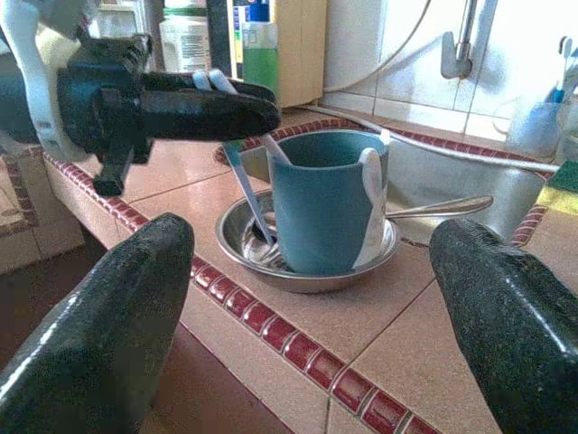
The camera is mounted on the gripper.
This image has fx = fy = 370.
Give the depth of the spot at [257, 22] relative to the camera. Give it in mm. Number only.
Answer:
578
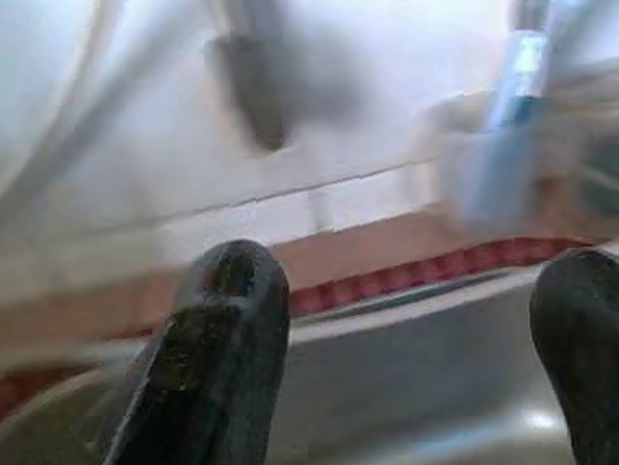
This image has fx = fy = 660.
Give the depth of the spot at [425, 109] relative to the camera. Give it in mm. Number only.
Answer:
437
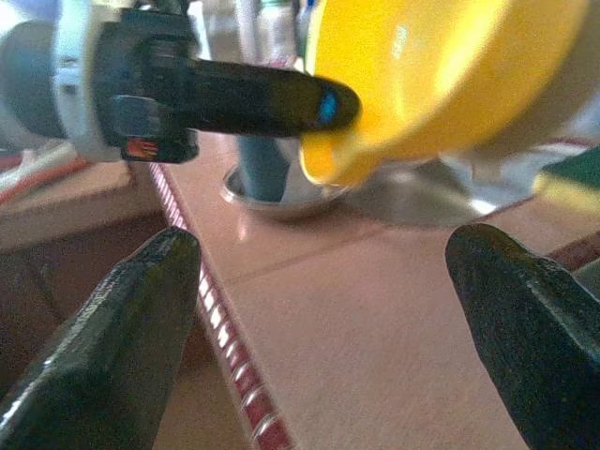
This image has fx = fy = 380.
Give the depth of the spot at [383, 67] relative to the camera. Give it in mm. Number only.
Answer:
223
